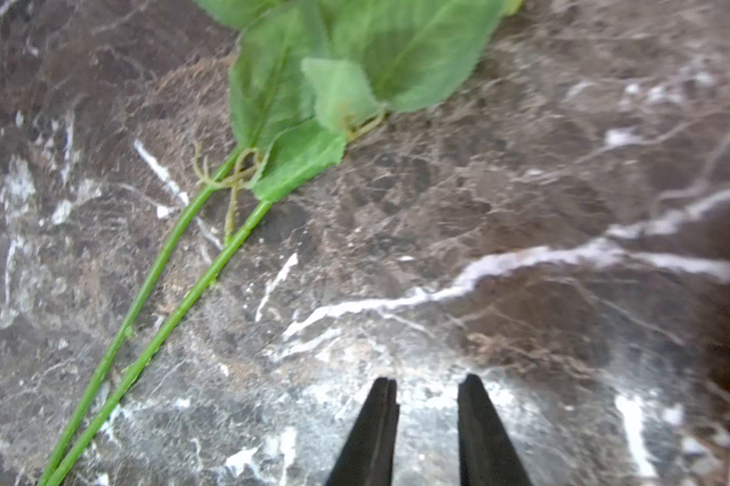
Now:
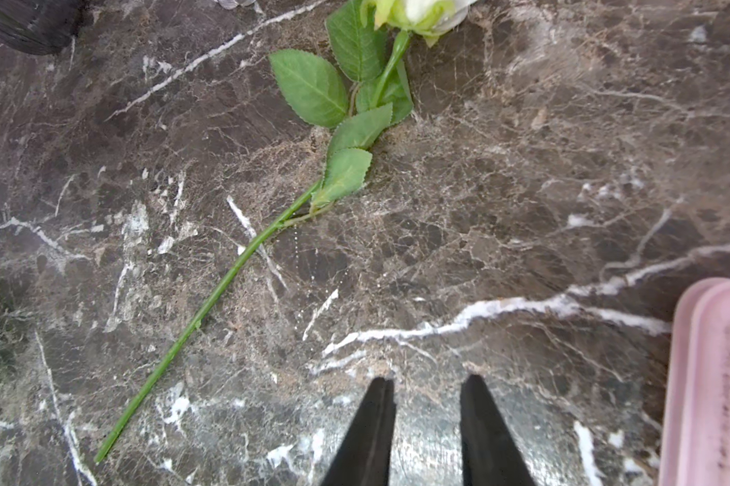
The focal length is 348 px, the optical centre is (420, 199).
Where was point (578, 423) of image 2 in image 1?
[622, 399]
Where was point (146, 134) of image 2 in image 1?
[12, 63]
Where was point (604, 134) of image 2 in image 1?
[657, 12]
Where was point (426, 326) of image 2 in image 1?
[418, 292]
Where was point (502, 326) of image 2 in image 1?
[520, 285]
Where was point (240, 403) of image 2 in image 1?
[185, 403]
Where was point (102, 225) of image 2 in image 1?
out of view
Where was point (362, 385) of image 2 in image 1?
[338, 372]
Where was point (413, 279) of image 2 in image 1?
[397, 233]
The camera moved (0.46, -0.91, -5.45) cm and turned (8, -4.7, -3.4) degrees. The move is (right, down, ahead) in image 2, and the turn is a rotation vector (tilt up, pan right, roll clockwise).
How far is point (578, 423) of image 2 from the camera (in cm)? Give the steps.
Match in image 1: (622, 399)
Lens distortion: small, but non-square pixels can throw off triangulation
Depth by eye ≈ 16.5 cm
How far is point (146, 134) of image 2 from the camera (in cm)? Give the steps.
Match in image 1: (12, 63)
Lens distortion: small, but non-square pixels can throw off triangulation
Depth by eye ≈ 30.9 cm
